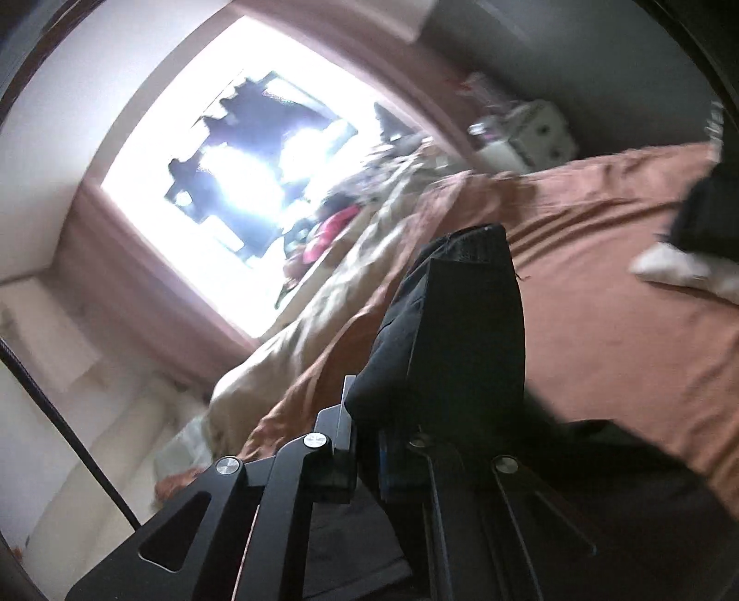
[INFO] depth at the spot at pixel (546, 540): 4 centimeters
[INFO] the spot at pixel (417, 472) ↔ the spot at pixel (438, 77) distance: 170 centimeters
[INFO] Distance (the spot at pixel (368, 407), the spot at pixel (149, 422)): 159 centimeters
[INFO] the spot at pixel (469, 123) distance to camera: 119 centimeters
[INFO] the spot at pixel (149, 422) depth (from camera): 115 centimeters
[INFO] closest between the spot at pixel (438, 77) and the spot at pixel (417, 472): the spot at pixel (417, 472)
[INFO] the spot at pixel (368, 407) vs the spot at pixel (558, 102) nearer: the spot at pixel (368, 407)
